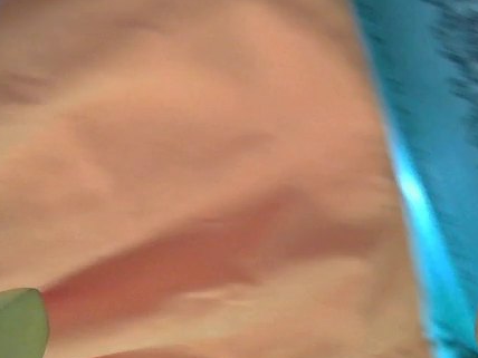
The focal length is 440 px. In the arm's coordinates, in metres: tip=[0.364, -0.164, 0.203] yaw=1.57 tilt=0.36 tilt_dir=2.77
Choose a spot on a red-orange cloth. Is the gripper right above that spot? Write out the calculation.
Red-orange cloth: at (153, 151)
Where the gripper would land: (225, 189)
Offset right in the image ≈ -0.032 m
Offset up in the image ≈ 0.022 m
Image right, in the arm's axes = (cos(yaw), sin(yaw)) = (cos(1.57), sin(1.57)) = (0.001, 1.000)
Image up, in the arm's axes = (-sin(yaw), cos(yaw)) = (-1.000, 0.001)
Move = offset right × image right + offset up × image up = -0.032 × (0.001, 1.000) + 0.022 × (-1.000, 0.001) = (-0.022, -0.032) m
New position = tip + move = (0.364, -0.164) + (-0.022, -0.032) = (0.342, -0.196) m
Distance to move = √((-0.022)² + (-0.032)²) = 0.039 m
Lined up (within 0.02 m)? 0.039 ≥ 0.02, so no
